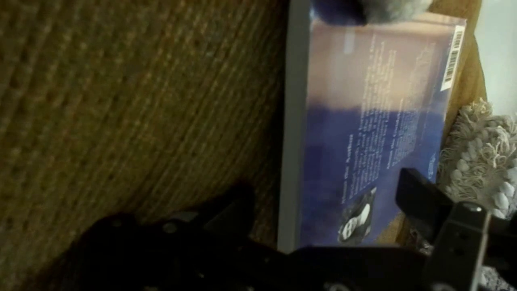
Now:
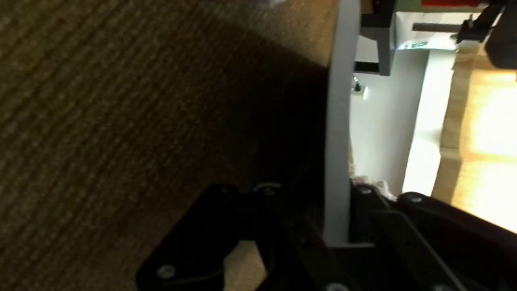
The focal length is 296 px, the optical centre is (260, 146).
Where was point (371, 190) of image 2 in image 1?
on the gripper
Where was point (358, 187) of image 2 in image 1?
on the gripper
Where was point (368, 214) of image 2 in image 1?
on the gripper
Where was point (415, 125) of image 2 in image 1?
out of view
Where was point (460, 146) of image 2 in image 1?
out of view
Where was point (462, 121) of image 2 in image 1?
out of view
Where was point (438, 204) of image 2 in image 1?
on the gripper
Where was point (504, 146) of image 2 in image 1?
out of view
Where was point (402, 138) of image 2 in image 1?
out of view
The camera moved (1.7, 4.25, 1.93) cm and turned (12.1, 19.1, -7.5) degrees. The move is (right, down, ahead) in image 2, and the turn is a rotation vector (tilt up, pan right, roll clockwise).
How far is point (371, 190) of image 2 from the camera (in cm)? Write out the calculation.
Match in image 1: it moves with the camera, so can't triangulate
Estimated depth ≈ 12.9 cm
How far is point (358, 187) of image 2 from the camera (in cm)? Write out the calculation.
Match in image 1: it moves with the camera, so can't triangulate
Estimated depth ≈ 12.9 cm
